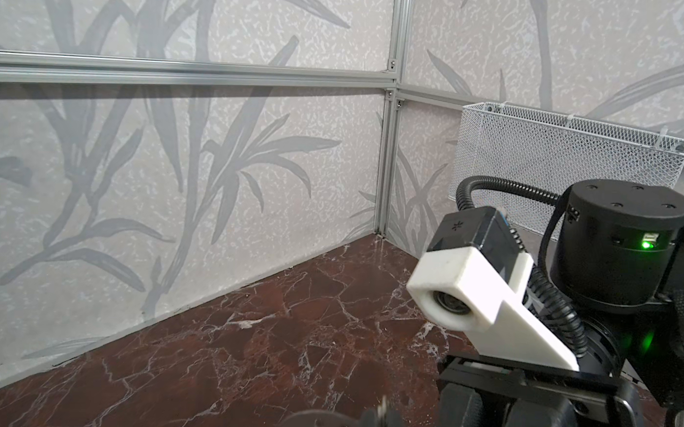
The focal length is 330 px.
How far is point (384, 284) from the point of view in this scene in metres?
0.735

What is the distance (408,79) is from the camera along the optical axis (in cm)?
83.9

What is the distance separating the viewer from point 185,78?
1.787 ft

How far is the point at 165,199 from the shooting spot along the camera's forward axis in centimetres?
61.7

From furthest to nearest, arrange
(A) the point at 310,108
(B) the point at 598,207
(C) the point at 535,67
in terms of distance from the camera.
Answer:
(A) the point at 310,108 > (C) the point at 535,67 > (B) the point at 598,207

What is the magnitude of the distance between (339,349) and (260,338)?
141 millimetres

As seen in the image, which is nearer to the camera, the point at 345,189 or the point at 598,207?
the point at 598,207

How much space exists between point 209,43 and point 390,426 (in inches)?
24.75

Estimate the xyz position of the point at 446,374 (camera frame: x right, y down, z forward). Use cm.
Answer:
(6.1, 8.6, 17.8)

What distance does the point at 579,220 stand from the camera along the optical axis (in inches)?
6.60

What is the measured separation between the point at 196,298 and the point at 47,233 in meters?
0.251

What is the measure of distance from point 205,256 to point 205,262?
0.040 ft

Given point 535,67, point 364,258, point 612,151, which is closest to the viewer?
point 612,151

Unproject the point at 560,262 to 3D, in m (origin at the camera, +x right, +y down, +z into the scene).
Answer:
(0.131, 0.027, 0.181)

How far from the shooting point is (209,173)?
64.8 centimetres

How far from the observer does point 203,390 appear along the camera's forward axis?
500 mm

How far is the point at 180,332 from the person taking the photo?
602 mm

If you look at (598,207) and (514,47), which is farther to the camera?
(514,47)

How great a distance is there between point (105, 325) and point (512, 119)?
0.821m

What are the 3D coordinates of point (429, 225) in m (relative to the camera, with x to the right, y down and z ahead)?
(0.243, 0.031, 0.880)

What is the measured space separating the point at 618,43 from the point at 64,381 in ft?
3.207

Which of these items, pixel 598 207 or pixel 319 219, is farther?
pixel 319 219

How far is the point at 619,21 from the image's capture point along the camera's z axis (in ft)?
1.646
